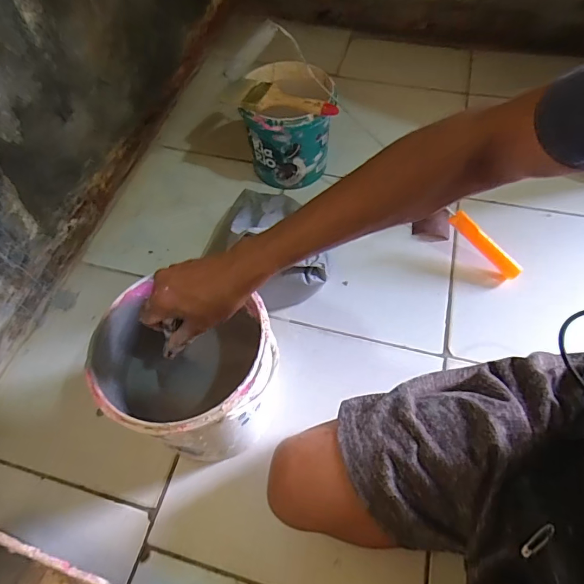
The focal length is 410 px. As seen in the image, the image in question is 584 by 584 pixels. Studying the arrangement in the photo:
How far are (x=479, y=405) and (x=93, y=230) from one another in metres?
0.680

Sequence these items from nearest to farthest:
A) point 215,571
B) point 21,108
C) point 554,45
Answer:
1. point 215,571
2. point 21,108
3. point 554,45

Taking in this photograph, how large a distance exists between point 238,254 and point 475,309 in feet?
1.437

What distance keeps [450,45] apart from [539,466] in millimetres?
1036

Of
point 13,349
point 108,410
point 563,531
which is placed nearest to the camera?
point 563,531

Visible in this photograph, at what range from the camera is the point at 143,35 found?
75.9cm

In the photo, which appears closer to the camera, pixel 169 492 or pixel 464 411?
pixel 464 411

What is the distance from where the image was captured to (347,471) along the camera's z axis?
415mm

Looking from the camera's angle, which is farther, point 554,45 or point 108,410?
point 554,45

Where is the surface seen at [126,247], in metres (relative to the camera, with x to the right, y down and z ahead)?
(-0.292, -0.080, 0.727)

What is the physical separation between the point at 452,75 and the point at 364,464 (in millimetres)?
971

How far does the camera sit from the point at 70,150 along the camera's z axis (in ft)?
2.167

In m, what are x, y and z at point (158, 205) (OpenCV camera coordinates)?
(-0.250, -0.164, 0.765)

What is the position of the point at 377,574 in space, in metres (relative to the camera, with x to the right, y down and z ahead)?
(0.097, 0.320, 0.486)

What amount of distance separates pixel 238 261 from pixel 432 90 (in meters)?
0.828

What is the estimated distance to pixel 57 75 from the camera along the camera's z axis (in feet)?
1.962

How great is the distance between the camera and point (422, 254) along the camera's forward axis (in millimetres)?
702

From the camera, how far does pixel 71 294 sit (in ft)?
2.298

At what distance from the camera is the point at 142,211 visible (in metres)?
0.754

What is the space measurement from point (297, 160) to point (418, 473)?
53.5 centimetres

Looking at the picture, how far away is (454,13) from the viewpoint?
3.222 ft

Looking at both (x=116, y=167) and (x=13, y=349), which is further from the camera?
(x=116, y=167)

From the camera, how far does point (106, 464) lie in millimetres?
546
